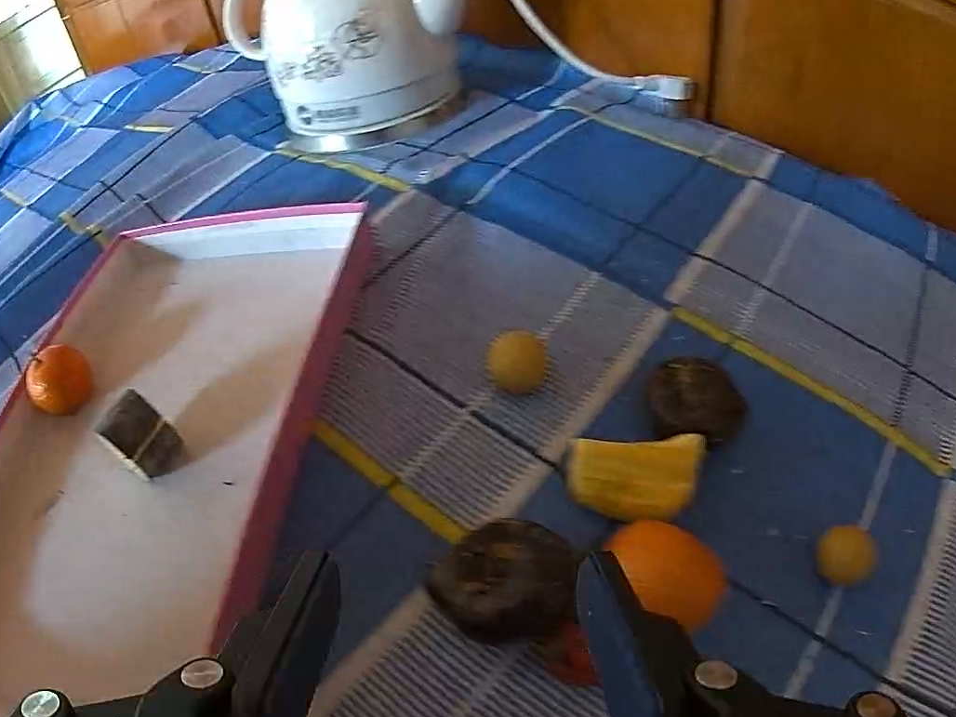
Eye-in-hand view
Query: Width across the dark round wrinkled fruit located at x=503, y=585, please. Answer in millimeters.
Result: roughly 45 millimetres
Query: How far do you reckon the pink-rimmed tray located at x=105, y=577 is from the orange located at x=673, y=573 (millimeters)?
Result: roughly 231 millimetres
Query: Which lies at a shorter distance from the camera: the dark round wrinkled fruit located at x=503, y=585 or the pink-rimmed tray?
Result: the dark round wrinkled fruit
